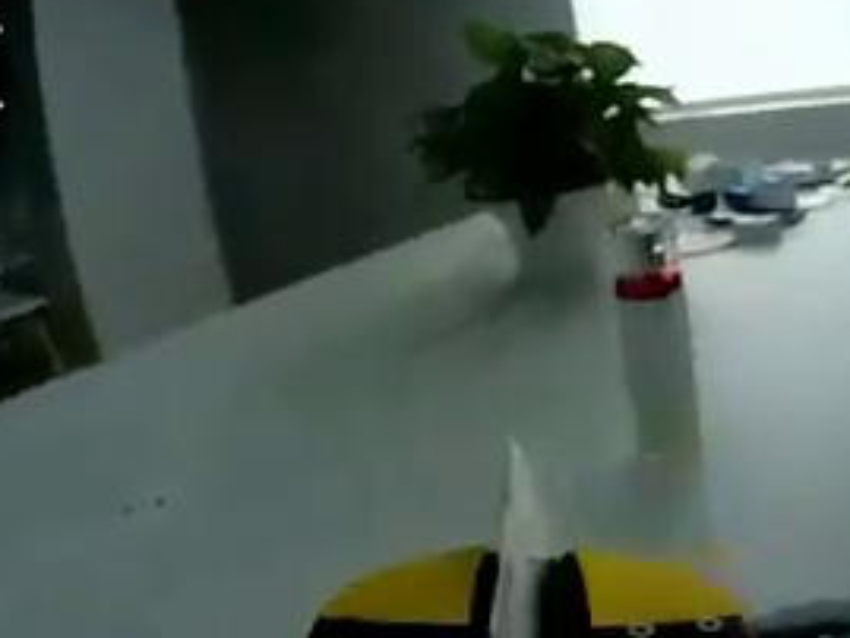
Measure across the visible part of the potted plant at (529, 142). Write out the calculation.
Real size ≈ 30.3 cm
Edge pixels: (471, 201), (625, 47)
Size in pixels = √((625 - 471)² + (201 - 47)²) = 218 px
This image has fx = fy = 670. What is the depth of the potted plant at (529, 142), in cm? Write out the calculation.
Depth = focal length × real size / size in pixels = 670 × 30.3 / 218 = 93.1 cm
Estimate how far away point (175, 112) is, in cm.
263.7
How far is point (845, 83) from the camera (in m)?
1.971
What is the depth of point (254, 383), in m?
0.730
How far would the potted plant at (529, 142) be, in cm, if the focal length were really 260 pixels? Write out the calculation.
Depth = focal length × real size / size in pixels = 260 × 30.3 / 218 = 36.1 cm
